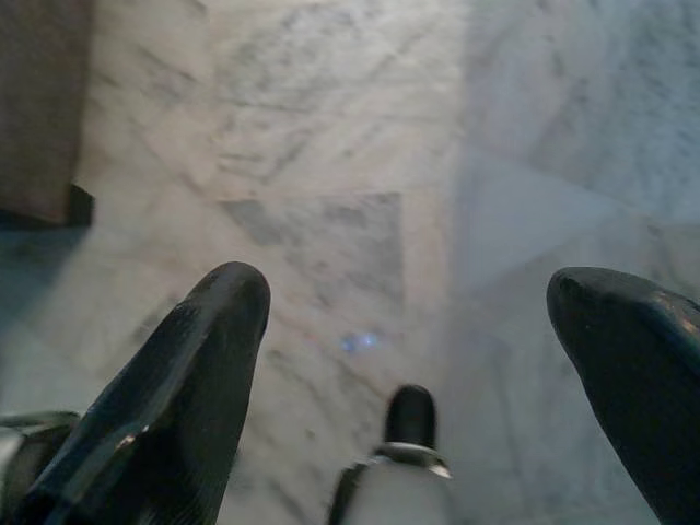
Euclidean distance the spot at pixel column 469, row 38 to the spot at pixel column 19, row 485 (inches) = 28.6
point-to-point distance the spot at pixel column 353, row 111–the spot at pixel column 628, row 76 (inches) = 15.8
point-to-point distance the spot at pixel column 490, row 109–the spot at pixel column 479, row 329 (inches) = 12.8
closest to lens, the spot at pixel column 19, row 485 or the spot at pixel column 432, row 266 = spot at pixel column 19, row 485
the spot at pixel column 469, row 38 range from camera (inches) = 26.3
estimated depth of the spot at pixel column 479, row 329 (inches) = 24.9
